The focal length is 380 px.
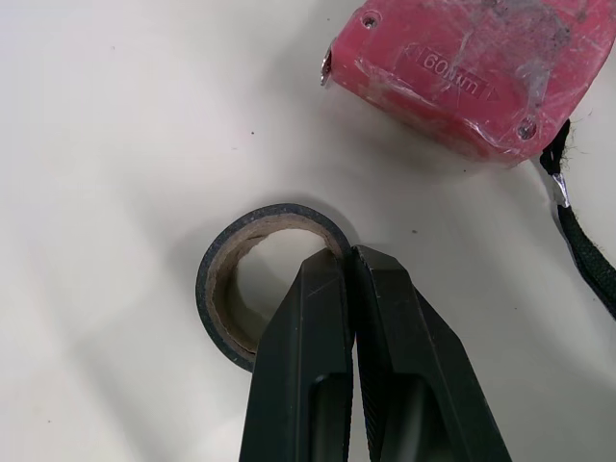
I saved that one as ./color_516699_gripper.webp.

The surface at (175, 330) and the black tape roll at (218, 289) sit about 17 mm from each other.
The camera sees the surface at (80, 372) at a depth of 102 mm.
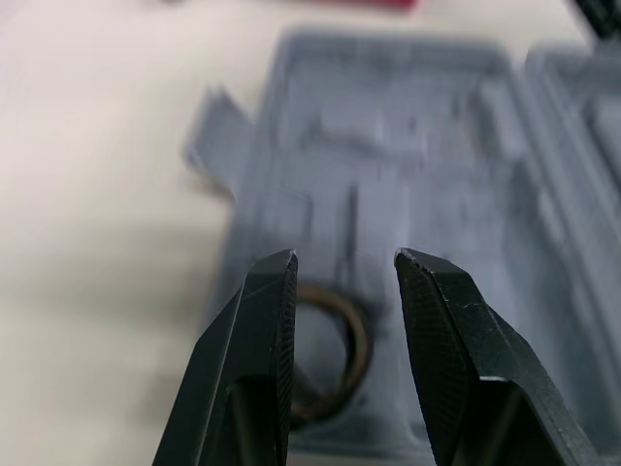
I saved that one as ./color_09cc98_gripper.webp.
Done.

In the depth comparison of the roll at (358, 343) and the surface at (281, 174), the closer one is the roll at (358, 343).
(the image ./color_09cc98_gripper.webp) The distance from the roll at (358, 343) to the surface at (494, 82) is 154 mm.
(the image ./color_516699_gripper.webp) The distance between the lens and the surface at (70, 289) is 104 mm.
